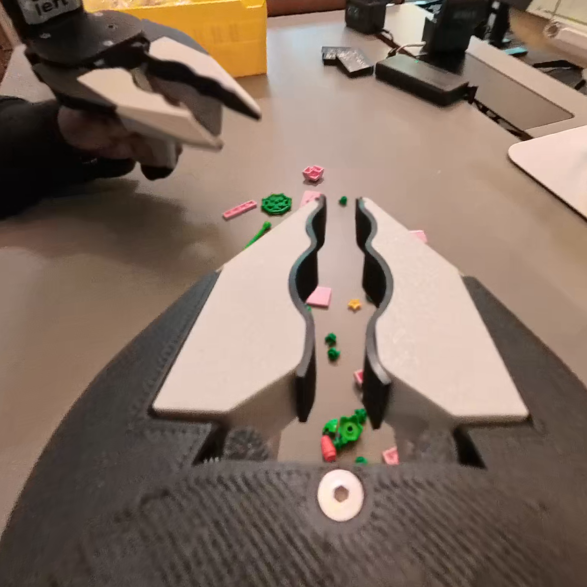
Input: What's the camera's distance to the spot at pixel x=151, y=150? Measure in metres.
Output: Its depth is about 0.302 metres.
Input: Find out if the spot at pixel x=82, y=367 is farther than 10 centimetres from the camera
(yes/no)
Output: Yes
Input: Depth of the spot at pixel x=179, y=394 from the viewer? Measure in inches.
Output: About 2.9 inches from the camera.
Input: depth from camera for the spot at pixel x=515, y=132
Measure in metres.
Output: The camera is 0.415 metres from the spot at pixel x=515, y=132.
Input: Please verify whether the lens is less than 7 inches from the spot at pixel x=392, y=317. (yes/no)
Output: Yes
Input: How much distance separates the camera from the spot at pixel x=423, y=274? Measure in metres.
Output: About 0.091 metres.
